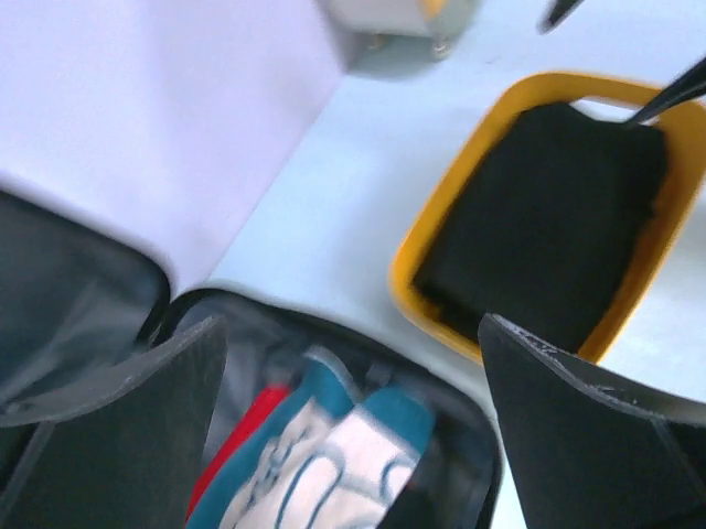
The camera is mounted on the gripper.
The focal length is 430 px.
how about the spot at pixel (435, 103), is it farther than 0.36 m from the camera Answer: Yes.
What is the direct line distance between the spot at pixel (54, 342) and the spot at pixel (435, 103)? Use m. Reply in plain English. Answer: The actual distance between the spot at pixel (54, 342) and the spot at pixel (435, 103) is close to 0.61 m.
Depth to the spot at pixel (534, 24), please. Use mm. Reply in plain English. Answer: The range from the camera to the spot at pixel (534, 24) is 647 mm.
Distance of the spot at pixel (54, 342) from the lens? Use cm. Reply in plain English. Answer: The spot at pixel (54, 342) sits 50 cm from the camera.
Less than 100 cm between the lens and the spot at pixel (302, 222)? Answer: Yes.
